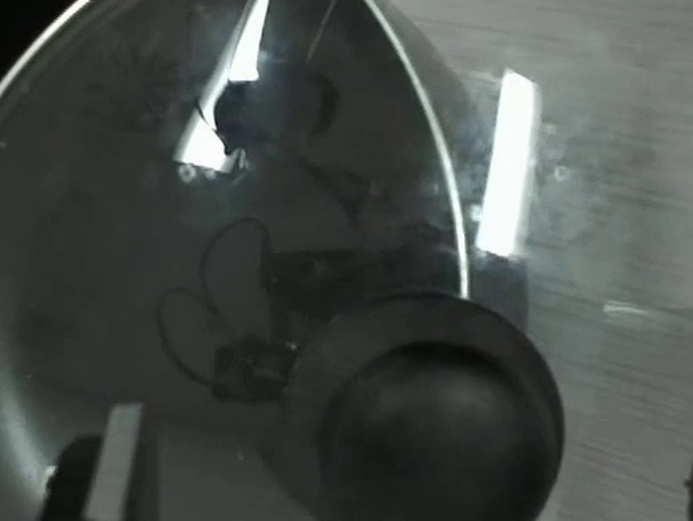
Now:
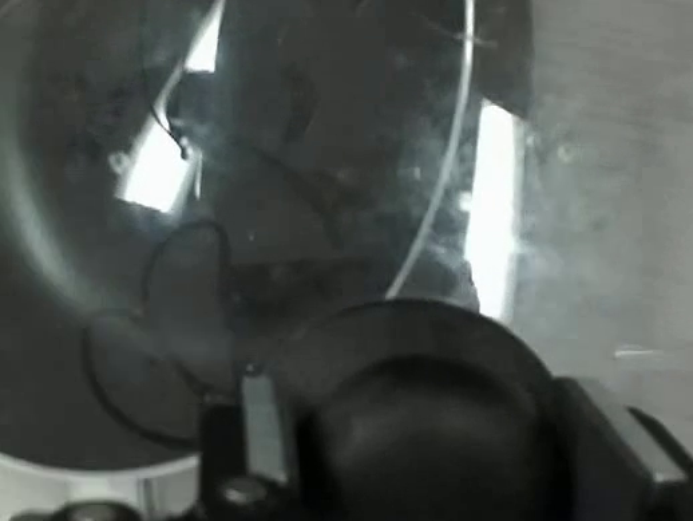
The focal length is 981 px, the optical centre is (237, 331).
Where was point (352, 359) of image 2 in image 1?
moved
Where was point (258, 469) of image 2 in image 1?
on the gripper
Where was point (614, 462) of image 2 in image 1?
on the gripper
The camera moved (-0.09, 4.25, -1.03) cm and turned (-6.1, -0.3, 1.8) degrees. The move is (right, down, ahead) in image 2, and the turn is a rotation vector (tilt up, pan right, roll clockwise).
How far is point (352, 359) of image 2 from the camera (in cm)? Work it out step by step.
In image 1: it moved, so can't triangulate
Depth ~ 16.5 cm
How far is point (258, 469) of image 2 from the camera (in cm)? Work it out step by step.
In image 1: it moves with the camera, so can't triangulate
Depth ~ 13.5 cm
